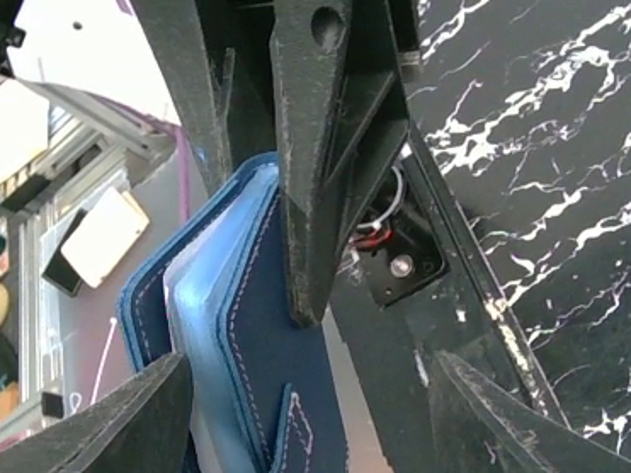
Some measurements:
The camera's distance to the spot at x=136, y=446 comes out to 10.6 centimetres.
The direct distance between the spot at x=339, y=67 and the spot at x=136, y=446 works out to 10.5 centimetres.
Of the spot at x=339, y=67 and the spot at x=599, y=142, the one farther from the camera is the spot at x=599, y=142.
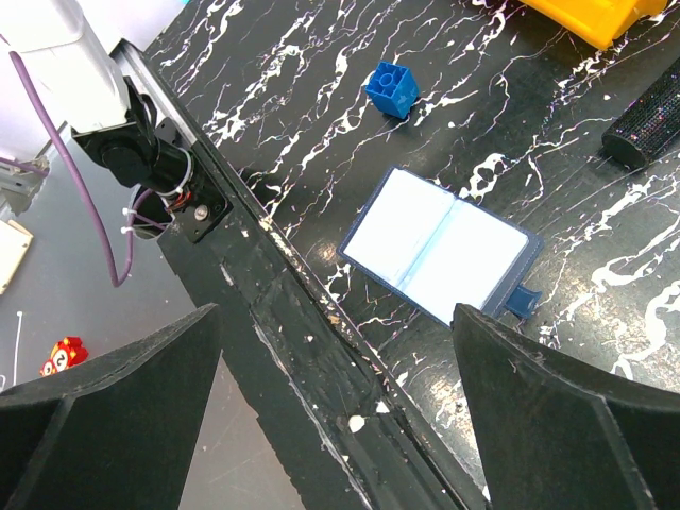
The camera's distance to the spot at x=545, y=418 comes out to 8.3 centimetres.
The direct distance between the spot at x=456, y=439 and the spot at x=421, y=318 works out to 10.1 centimetres.
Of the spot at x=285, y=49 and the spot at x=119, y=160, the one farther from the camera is the spot at x=285, y=49.
